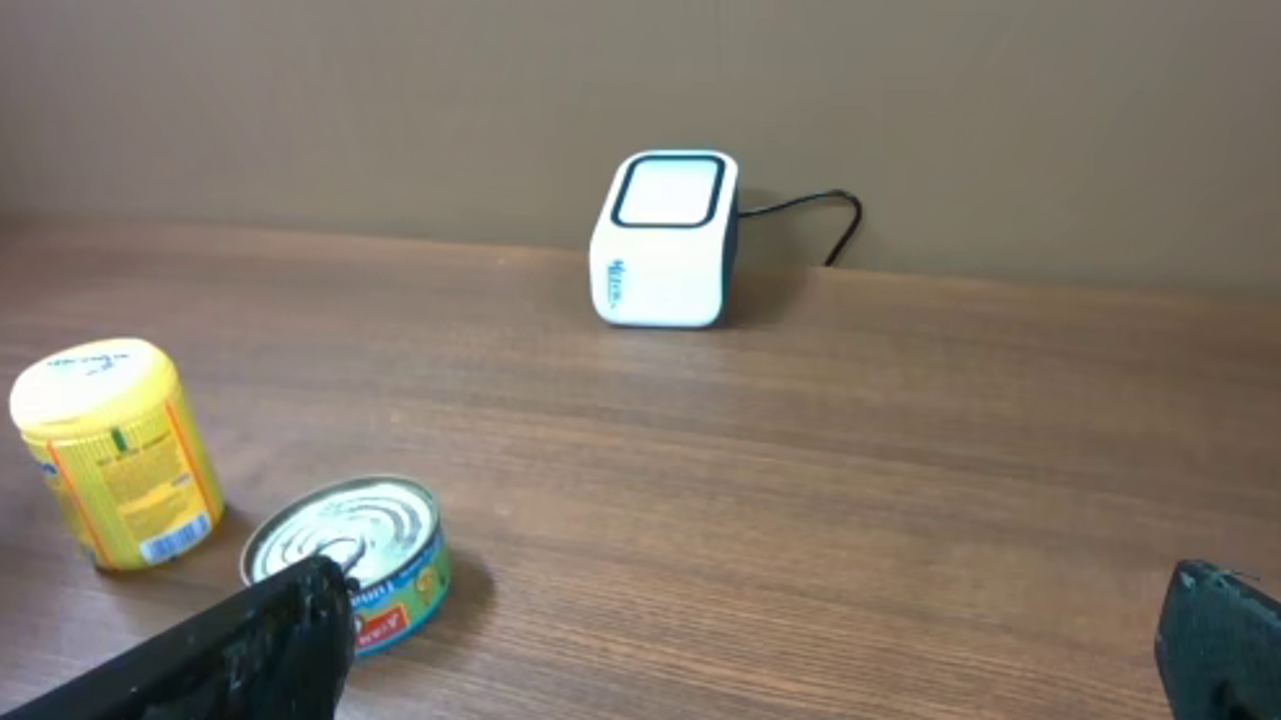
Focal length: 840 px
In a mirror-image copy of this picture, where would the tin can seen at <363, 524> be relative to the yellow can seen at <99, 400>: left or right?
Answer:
left
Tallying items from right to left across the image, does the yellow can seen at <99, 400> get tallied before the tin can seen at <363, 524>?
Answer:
no
